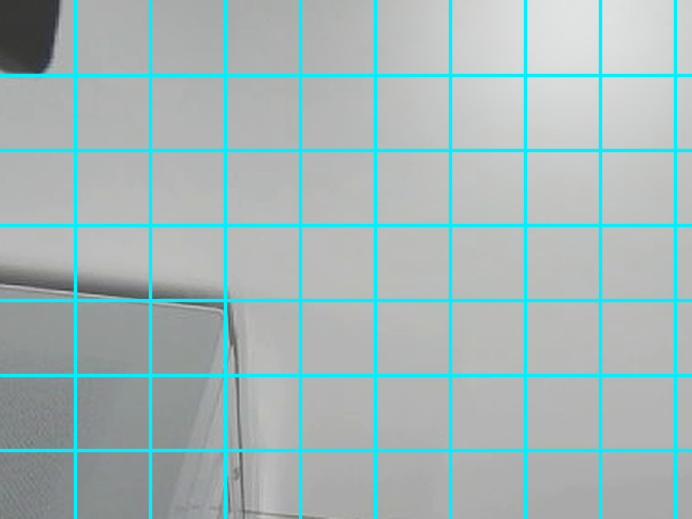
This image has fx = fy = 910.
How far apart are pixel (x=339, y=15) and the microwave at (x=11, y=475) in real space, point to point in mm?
224 mm.
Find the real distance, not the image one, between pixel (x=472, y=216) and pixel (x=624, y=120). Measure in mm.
79 mm.
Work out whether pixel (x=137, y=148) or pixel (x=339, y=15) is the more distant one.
Pixel (x=137, y=148).
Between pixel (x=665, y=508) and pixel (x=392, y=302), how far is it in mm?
231 mm.
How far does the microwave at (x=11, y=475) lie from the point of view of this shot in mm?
380 mm.
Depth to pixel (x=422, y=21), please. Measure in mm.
332 mm.
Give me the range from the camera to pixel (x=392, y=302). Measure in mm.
439 mm.
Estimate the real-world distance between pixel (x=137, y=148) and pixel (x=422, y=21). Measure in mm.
136 mm.
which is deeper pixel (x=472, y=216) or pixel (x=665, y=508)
Pixel (x=665, y=508).
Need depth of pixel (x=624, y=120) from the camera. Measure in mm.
350 mm.
